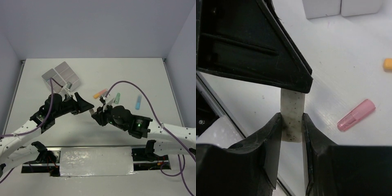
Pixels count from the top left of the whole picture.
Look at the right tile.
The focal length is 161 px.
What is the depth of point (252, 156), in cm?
5.1
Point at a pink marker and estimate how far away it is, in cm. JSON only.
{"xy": [355, 115], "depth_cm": 31.9}
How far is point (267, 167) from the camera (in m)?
0.075
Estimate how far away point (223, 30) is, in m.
0.108
